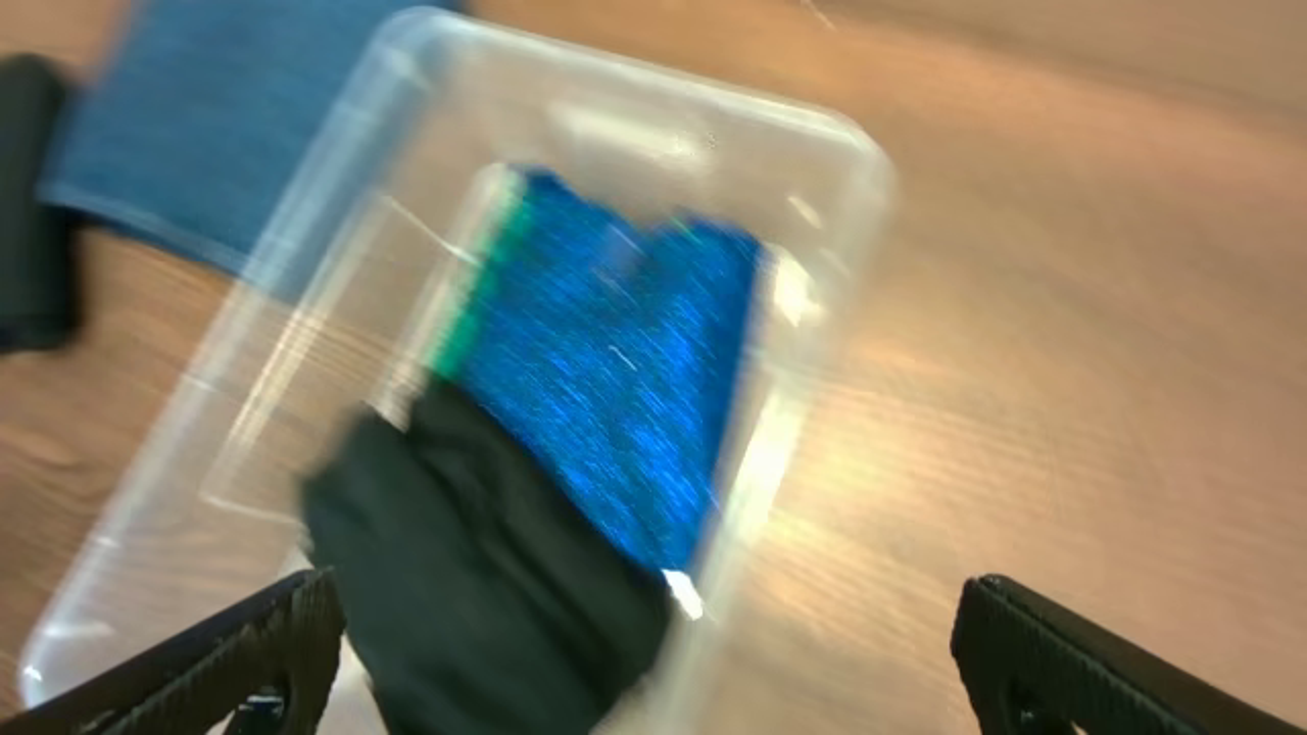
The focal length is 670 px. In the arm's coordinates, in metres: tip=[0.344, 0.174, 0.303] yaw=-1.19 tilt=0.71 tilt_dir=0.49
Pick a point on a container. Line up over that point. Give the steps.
Container: at (474, 99)
Going straight down, the gripper lands at: (695, 566)
Gap right in the image ≈ -0.134 m
Gap up in the image ≈ 0.279 m
Image right, in the arm's axes = (cos(yaw), sin(yaw)) = (cos(-1.19), sin(-1.19)) = (0.372, -0.928)
Image up, in the arm's axes = (-sin(yaw), cos(yaw)) = (0.928, 0.372)
Move = gap right × image right + gap up × image up = -0.134 × (0.372, -0.928) + 0.279 × (0.928, 0.372) = (0.209, 0.228) m
Goal = tip + move = (0.344, 0.174) + (0.209, 0.228) = (0.553, 0.402) m
Distance to move = √(0.209² + 0.228²) = 0.309 m
Lined up before moving (within 0.02 m)? 0.309 ≥ 0.02, so no
